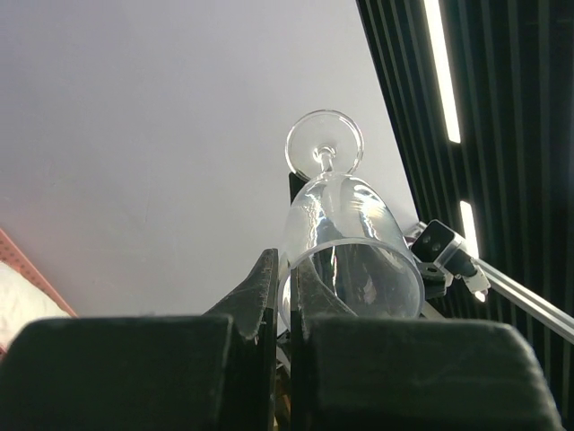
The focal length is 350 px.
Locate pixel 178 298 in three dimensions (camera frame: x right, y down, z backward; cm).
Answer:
(-27.0, 20.2, -86.5)

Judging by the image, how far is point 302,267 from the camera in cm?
12.0

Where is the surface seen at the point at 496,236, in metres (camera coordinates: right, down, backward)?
(1.565, 0.148, -2.604)

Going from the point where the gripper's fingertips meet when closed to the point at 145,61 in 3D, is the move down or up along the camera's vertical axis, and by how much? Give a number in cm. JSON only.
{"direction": "up", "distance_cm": 30.5}

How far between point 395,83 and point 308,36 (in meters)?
2.349

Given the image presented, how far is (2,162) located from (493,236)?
114.28 inches

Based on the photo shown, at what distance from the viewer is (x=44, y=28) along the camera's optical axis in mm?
580

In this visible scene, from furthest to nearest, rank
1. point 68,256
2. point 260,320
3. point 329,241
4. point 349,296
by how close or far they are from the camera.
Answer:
point 68,256 → point 349,296 → point 329,241 → point 260,320

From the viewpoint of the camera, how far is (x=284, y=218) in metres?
0.876

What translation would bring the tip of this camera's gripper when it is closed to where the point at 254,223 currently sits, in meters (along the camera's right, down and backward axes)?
(-0.078, -0.002, -0.706)

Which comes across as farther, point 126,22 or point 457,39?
point 457,39

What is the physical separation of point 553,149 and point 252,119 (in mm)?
1830

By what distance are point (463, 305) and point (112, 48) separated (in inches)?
154.16

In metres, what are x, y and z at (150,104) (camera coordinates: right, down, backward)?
(-0.266, -0.218, -0.678)

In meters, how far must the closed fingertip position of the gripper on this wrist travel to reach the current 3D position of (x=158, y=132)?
0.637

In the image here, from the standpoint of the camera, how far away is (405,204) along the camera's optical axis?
38.83 inches

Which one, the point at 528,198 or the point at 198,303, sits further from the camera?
the point at 528,198

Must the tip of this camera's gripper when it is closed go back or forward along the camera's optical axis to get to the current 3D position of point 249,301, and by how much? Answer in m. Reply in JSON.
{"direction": "back", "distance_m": 0.060}

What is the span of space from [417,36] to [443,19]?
258mm

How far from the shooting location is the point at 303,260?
0.416 feet

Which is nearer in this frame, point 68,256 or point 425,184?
point 68,256

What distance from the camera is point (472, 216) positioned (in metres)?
2.762

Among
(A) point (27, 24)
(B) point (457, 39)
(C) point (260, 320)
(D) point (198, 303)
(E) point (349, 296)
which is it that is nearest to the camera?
(C) point (260, 320)

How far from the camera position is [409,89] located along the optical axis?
268.9 centimetres

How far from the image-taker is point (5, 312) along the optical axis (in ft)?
1.891

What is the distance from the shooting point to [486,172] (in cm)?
237.2

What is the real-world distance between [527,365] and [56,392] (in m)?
0.042
